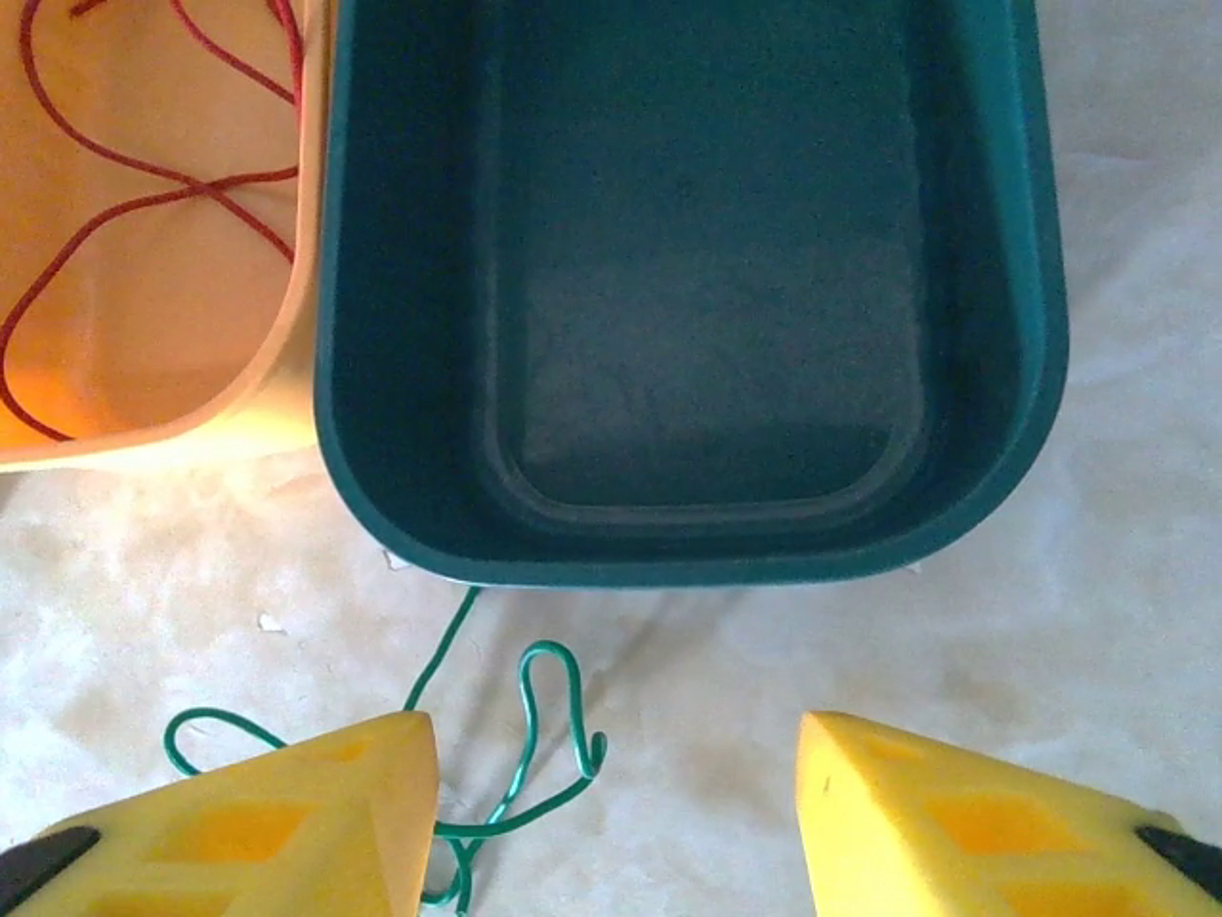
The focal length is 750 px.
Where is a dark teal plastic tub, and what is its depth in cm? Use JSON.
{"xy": [694, 287], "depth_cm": 22.6}
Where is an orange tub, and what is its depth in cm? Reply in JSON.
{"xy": [167, 344], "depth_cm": 27.4}
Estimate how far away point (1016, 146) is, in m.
0.152
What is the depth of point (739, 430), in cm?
21.5
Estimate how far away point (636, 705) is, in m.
0.213
